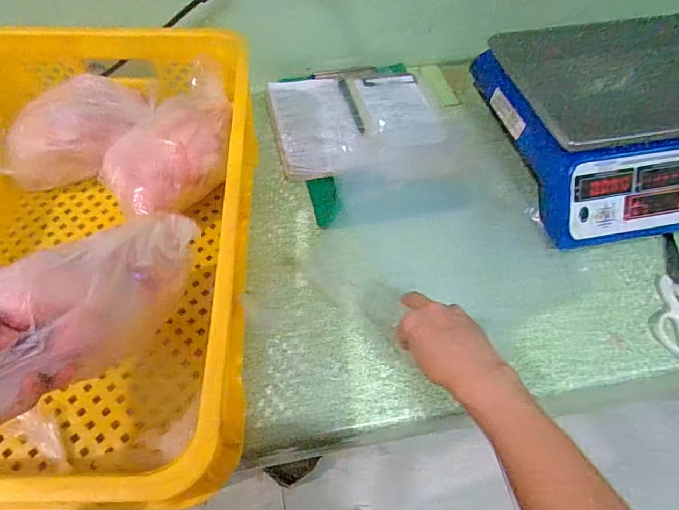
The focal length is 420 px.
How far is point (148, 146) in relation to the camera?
1.560 feet

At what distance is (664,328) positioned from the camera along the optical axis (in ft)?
1.731

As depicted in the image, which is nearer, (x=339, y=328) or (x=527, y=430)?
(x=527, y=430)

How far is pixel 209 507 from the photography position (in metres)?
1.052

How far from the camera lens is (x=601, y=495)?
12.01 inches

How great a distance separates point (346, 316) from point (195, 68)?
36.9 cm

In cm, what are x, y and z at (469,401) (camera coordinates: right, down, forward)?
(10.0, 11.5, 33.9)

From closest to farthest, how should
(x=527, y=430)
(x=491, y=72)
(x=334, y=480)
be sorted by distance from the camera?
(x=527, y=430), (x=491, y=72), (x=334, y=480)

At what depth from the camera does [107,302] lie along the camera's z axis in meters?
0.304

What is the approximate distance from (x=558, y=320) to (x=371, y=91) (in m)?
0.430

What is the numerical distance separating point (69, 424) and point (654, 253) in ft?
2.390

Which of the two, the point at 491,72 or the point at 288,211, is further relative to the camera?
the point at 491,72

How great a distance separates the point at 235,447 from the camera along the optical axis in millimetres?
400

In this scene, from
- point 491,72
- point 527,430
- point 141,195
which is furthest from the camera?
point 491,72

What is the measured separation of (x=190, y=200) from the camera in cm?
48.9

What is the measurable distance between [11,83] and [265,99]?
0.356 m

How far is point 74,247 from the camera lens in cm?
31.3

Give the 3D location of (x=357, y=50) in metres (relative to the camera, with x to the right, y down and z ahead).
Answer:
(0.028, -0.355, 0.731)

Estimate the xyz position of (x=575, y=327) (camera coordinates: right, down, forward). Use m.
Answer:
(0.273, 0.085, 0.520)

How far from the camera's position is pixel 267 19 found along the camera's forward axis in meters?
0.645

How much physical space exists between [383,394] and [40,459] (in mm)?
345

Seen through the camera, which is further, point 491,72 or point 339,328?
point 491,72

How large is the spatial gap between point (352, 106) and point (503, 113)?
0.715 ft
